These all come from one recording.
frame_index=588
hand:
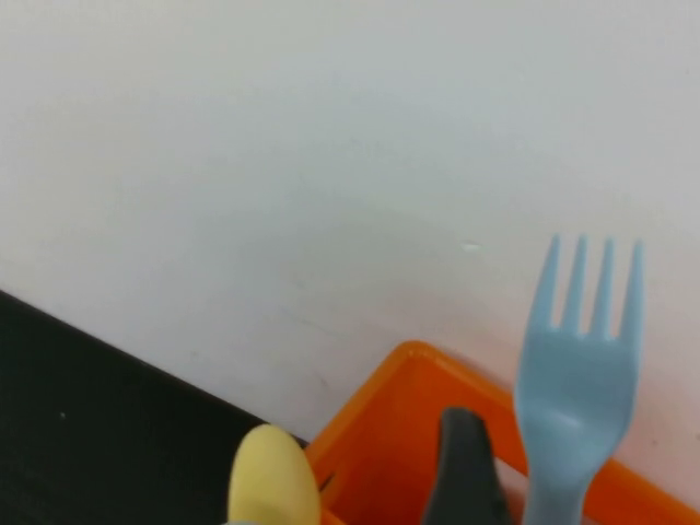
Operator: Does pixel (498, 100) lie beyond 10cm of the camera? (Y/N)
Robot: Y
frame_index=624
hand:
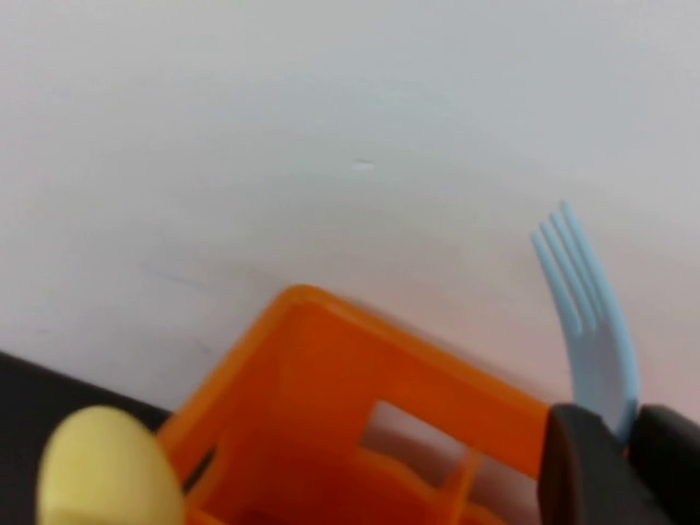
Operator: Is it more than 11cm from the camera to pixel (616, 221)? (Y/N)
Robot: Y
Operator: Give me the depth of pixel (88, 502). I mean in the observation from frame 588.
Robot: 32.0cm
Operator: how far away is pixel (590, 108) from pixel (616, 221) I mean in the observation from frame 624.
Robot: 3.7cm
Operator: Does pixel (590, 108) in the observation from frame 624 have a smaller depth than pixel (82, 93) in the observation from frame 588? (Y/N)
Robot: Y
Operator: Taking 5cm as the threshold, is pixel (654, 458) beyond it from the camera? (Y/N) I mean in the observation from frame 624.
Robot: Y
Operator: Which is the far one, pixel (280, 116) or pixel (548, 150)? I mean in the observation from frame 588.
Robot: Pixel (280, 116)
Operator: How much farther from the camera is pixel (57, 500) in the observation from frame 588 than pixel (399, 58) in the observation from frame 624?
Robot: 13.6cm
